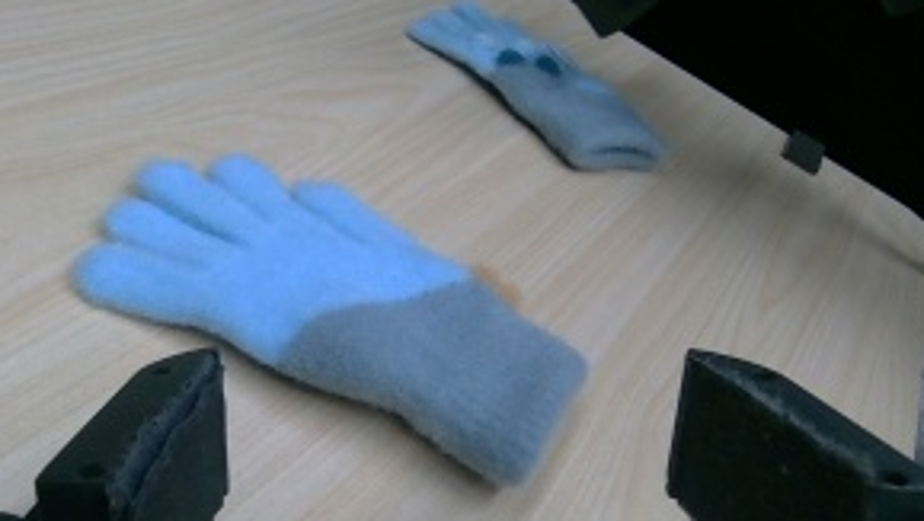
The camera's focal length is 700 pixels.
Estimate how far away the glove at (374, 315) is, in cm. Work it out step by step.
Actual size ≈ 13.1 cm
Opposite edges: (119, 201), (566, 401)
Apparent size = √((566 - 119)² + (401 - 201)²) = 490 px
Distance = focal length × actual size / apparent size = 700 × 13.1 / 490 = 18.7 cm
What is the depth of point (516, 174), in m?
0.279
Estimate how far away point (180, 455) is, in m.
0.082
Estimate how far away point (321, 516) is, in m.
0.154
